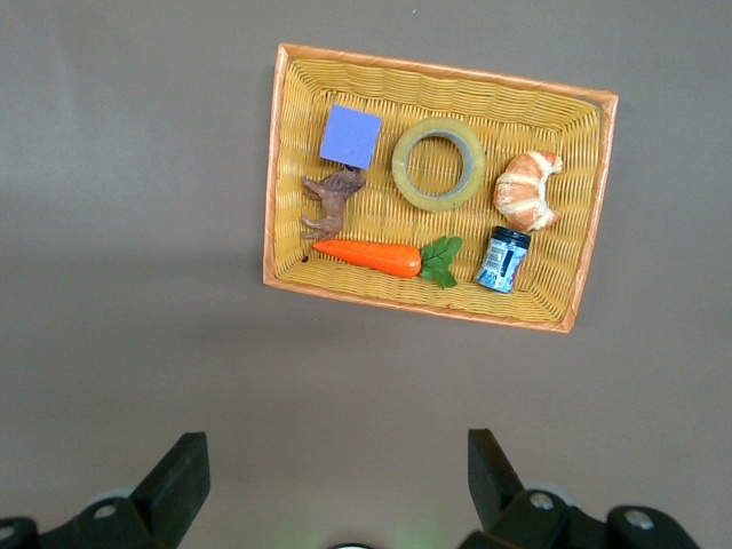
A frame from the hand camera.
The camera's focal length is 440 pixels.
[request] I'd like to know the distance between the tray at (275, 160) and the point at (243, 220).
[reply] 11.9 cm
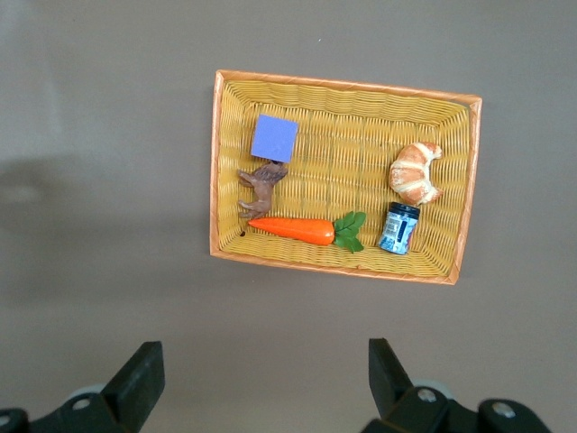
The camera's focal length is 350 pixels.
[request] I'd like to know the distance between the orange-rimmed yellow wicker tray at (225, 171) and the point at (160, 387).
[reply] 42.8 cm
